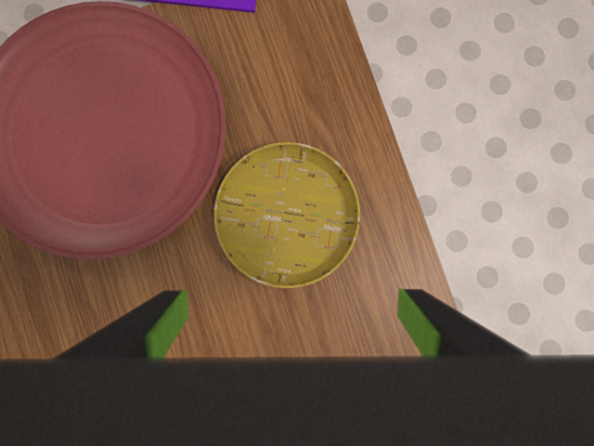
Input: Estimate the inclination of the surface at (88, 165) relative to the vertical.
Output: 90 degrees
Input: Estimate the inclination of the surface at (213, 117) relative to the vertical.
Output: 64 degrees
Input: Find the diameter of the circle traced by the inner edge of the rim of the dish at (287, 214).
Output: 0.11 m
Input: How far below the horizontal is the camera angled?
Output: 86 degrees
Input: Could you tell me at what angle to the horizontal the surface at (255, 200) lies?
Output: 0 degrees
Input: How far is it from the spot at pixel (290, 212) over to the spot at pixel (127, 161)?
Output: 0.15 m
